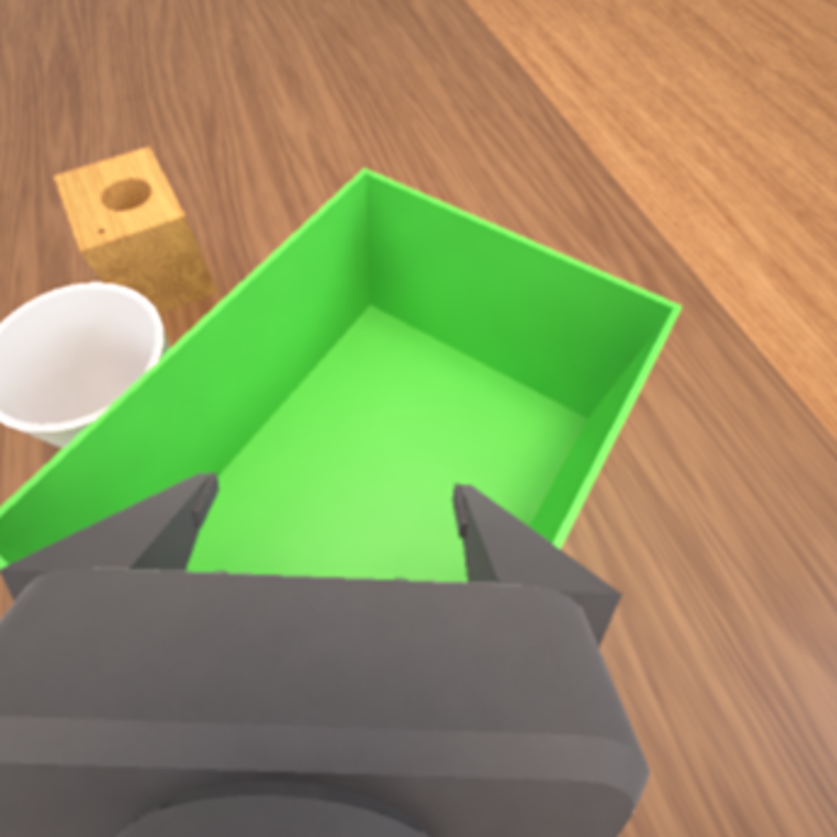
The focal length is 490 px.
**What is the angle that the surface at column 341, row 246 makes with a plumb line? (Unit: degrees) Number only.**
0

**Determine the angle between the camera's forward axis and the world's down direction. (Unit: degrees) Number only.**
29

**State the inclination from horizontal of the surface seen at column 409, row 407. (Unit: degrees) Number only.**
0

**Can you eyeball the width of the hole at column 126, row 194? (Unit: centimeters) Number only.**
3.3

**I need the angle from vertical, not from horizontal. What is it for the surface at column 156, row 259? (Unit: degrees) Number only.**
0

